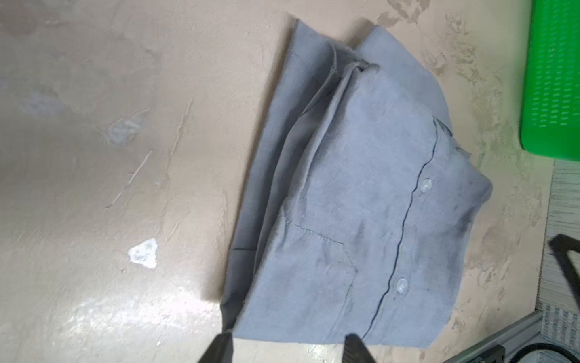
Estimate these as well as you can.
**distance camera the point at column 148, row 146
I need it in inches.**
6.5 inches

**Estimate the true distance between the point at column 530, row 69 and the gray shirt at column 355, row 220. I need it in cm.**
43.5 centimetres

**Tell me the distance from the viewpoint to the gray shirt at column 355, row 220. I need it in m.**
0.218 metres

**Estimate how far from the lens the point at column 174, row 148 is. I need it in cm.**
17.3 centimetres

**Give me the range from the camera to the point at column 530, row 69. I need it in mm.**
435 millimetres

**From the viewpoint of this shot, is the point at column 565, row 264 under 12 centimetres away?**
No

